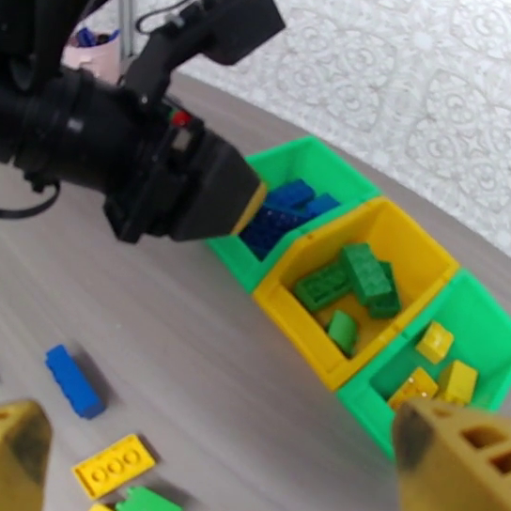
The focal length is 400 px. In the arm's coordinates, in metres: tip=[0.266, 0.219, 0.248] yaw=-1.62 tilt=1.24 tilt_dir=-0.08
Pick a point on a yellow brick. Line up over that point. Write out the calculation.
Yellow brick: at (457, 381)
Going straight down, the gripper lands at: (208, 499)
Error right in the picture ~ 0.237 m
Error up in the picture ~ 0.081 m
Picture right, in the arm's axes = (cos(yaw), sin(yaw)) = (cos(-1.62), sin(-1.62)) = (-0.049, -0.999)
Picture up, in the arm's axes = (-sin(yaw), cos(yaw)) = (0.999, -0.049)
Move = error right * picture right + error up * picture up = 0.237 * (-0.049, -0.999) + 0.081 * (0.999, -0.049) = (0.069, -0.241) m
New position = tip + move = (0.266, 0.219) + (0.069, -0.241) = (0.335, -0.022) m
Distance to move = sqrt(0.069**2 + (-0.241)**2) = 0.251 m
Lined up before moving (within 0.02 m)? 0.251 >= 0.02, so no
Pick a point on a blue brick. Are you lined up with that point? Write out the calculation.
Blue brick: at (73, 383)
Going straight down, the gripper lands at: (208, 499)
Error right in the picture ~ -0.114 m
Error up in the picture ~ 0.086 m
Picture right, in the arm's axes = (cos(yaw), sin(yaw)) = (cos(-1.62), sin(-1.62)) = (-0.049, -0.999)
Picture up, in the arm's axes = (-sin(yaw), cos(yaw)) = (0.999, -0.049)
Move = error right * picture right + error up * picture up = -0.114 * (-0.049, -0.999) + 0.086 * (0.999, -0.049) = (0.091, 0.110) m
New position = tip + move = (0.266, 0.219) + (0.091, 0.110) = (0.357, 0.329) m
Distance to move = sqrt(0.091**2 + 0.110**2) = 0.143 m
Lined up (within 0.02 m)? 0.143 >= 0.02, so no
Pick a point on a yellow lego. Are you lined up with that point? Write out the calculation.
Yellow lego: at (126, 458)
Going straight down, the gripper lands at: (208, 499)
Error right in the picture ~ -0.069 m
Error up in the picture ~ 0.031 m
Picture right, in the arm's axes = (cos(yaw), sin(yaw)) = (cos(-1.62), sin(-1.62)) = (-0.049, -0.999)
Picture up, in the arm's axes = (-sin(yaw), cos(yaw)) = (0.999, -0.049)
Move = error right * picture right + error up * picture up = -0.069 * (-0.049, -0.999) + 0.031 * (0.999, -0.049) = (0.034, 0.067) m
New position = tip + move = (0.266, 0.219) + (0.034, 0.067) = (0.300, 0.286) m
Distance to move = sqrt(0.034**2 + 0.067**2) = 0.075 m
Lined up (within 0.02 m)? 0.075 >= 0.02, so no
